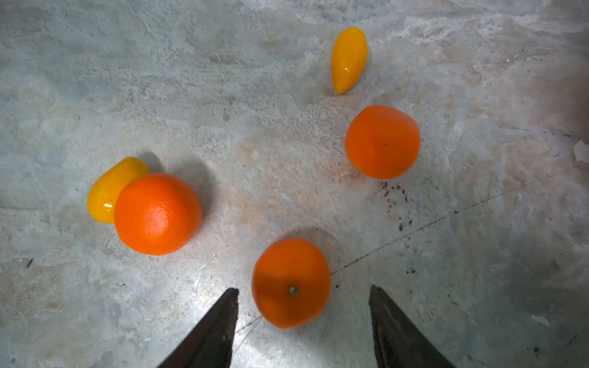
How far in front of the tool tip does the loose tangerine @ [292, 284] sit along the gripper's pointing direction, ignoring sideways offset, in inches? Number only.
0.3
